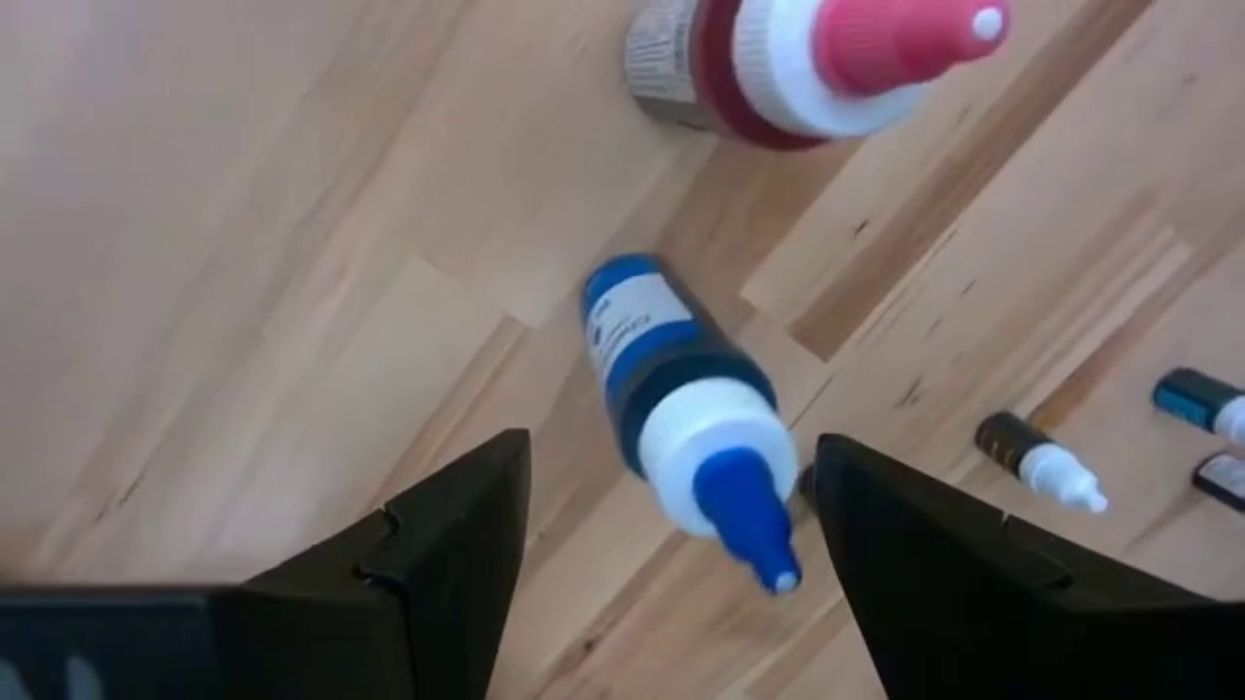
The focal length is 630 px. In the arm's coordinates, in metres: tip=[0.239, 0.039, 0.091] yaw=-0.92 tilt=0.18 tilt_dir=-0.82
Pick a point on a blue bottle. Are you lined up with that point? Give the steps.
Blue bottle: pixel (652, 350)
Where the gripper would land: (685, 464)
Gap right in the picture ≈ 0.000 m
Gap up in the picture ≈ 0.013 m
Picture right, in the arm's axes = (cos(yaw), sin(yaw)) = (cos(-0.92), sin(-0.92)) = (0.606, -0.796)
Picture up, in the arm's axes = (-sin(yaw), cos(yaw)) = (0.796, 0.606)
Move = gap right · picture right + gap up · picture up = 0.000 · (0.606, -0.796) + 0.013 · (0.796, 0.606) = (0.010, 0.008) m
Goal = tip + move = (0.239, 0.039) + (0.010, 0.008) = (0.249, 0.047) m
Length of the move = √(0.010² + 0.008²) = 0.013 m
Lined up (within 0.02 m)? 0.013 < 0.02, so yes
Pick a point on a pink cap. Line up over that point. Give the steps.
Pink cap: pixel (880, 39)
Where the gripper would land: (685, 464)
Gap right in the picture ≈ 0.017 m
Gap up in the picture ≈ 0.066 m
Picture right, in the arm's axes = (cos(yaw), sin(yaw)) = (cos(-0.92), sin(-0.92)) = (0.606, -0.796)
Picture up, in the arm's axes = (-sin(yaw), cos(yaw)) = (0.796, 0.606)
Move = gap right · picture right + gap up · picture up = 0.017 · (0.606, -0.796) + 0.066 · (0.796, 0.606) = (0.063, 0.026) m
Goal = tip + move = (0.239, 0.039) + (0.063, 0.026) = (0.302, 0.065) m
Length of the move = √(0.063² + 0.026²) = 0.068 m
Lined up before moving (within 0.02 m)? 0.068 ≥ 0.02, so no
